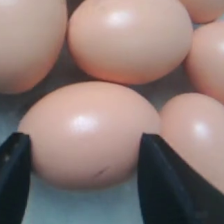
| the brown eggs at (89, 132) lateral offset from jaws | 0.001 metres to the right |
